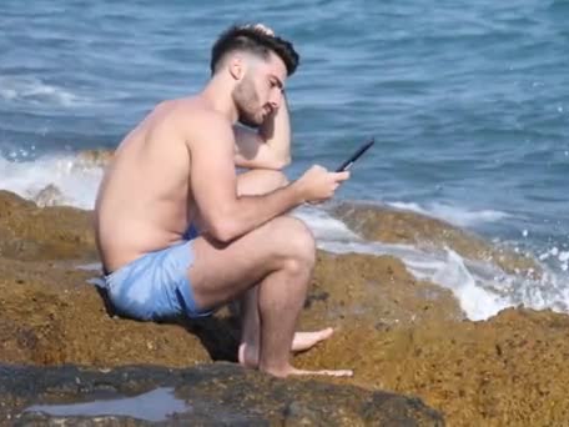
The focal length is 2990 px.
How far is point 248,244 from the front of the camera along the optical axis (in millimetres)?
9367

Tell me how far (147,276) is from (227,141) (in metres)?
0.57

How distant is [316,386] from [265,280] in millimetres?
2285

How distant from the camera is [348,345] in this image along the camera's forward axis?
9815 mm

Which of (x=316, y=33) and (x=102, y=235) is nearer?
(x=102, y=235)

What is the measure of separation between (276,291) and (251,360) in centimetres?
36

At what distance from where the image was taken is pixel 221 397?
703cm

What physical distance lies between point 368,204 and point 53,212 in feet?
23.0

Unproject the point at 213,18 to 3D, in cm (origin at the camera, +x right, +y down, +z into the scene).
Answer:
(-92, -254, 3877)

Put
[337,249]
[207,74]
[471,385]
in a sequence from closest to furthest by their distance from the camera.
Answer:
[471,385] → [337,249] → [207,74]

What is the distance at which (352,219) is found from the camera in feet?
60.1

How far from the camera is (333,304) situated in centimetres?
1066

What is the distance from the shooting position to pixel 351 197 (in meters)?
20.5

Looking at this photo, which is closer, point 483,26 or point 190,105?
point 190,105

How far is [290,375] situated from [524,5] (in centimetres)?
2927

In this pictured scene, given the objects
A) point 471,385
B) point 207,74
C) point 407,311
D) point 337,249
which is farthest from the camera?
point 207,74

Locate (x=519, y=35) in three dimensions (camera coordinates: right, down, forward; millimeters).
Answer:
(2711, -2049, 34435)

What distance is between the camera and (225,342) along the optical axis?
1011 cm

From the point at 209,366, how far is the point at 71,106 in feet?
64.6

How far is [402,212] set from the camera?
18.9m

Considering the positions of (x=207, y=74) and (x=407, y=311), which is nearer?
(x=407, y=311)

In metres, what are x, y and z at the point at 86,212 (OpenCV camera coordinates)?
(-0.88, 0.00, 13.20)

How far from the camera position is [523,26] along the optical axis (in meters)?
35.3
